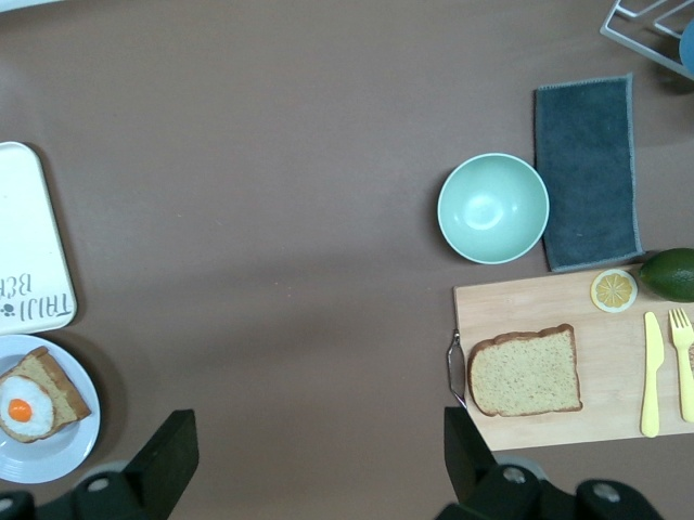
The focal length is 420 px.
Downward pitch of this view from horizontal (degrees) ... 83°
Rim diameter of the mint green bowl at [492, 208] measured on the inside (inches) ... 4.9 inches
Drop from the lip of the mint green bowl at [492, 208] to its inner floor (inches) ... 1.5 inches
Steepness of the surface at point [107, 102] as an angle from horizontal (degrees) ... 0°
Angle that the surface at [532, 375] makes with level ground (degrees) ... 6°
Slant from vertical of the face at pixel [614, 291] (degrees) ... 88°
